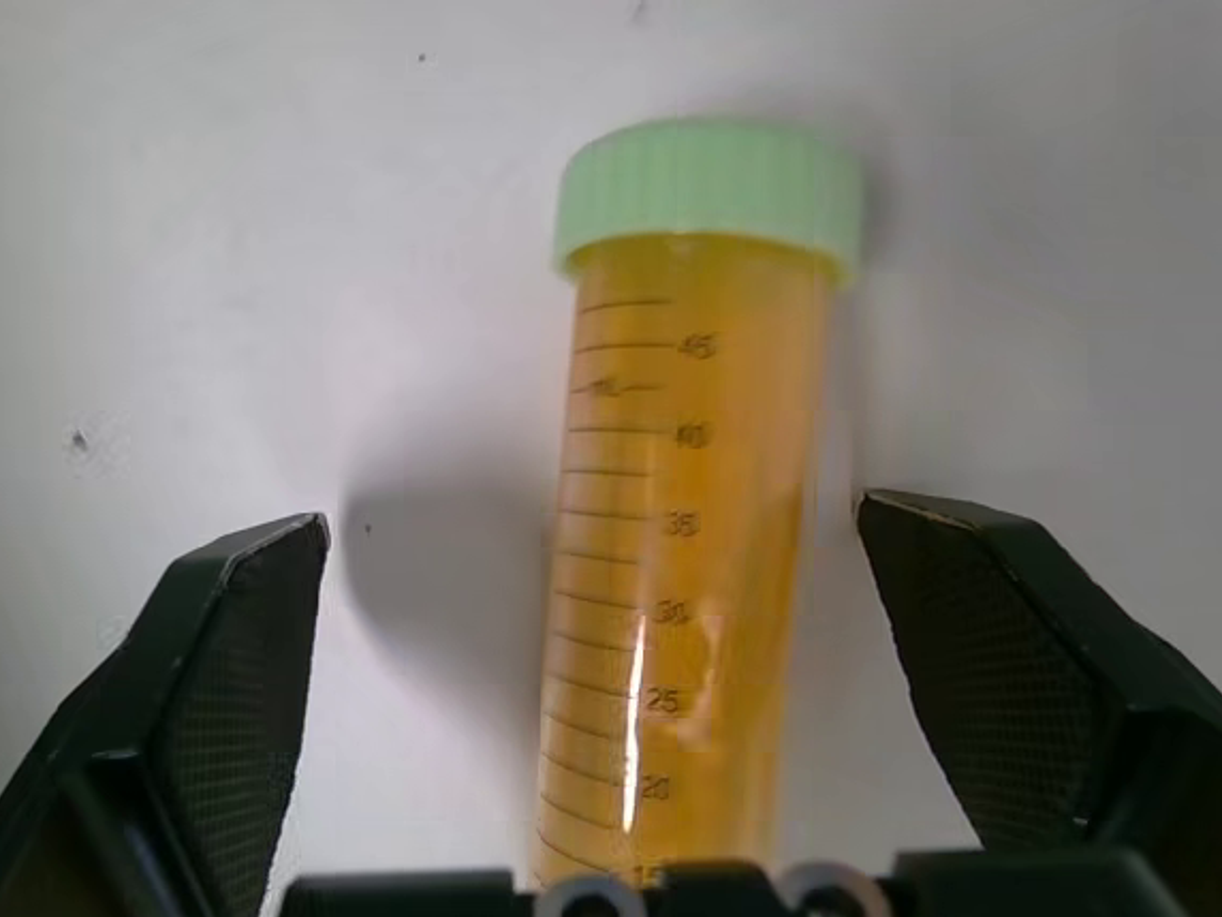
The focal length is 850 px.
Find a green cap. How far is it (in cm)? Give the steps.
Location: (718, 176)
Opposite edges: (561, 193), (862, 200)
Apparent span = √((862 − 561)² + (200 − 193)²) = 301 px
Physical span ≈ 3.2 cm
Distance = focal length × physical span ÷ apparent span = 850 × 3.2 ÷ 301 = 9.0 cm
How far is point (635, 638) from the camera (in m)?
0.09
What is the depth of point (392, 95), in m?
0.11
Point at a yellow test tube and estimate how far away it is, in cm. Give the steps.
Location: (708, 229)
Opposite edges: (559, 500), (802, 509)
Apparent span = √((802 − 559)² + (509 − 500)²) = 243 px
Physical span ≈ 2.6 cm
Distance = focal length × physical span ÷ apparent span = 850 × 2.6 ÷ 243 = 9.1 cm
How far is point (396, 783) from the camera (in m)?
0.12
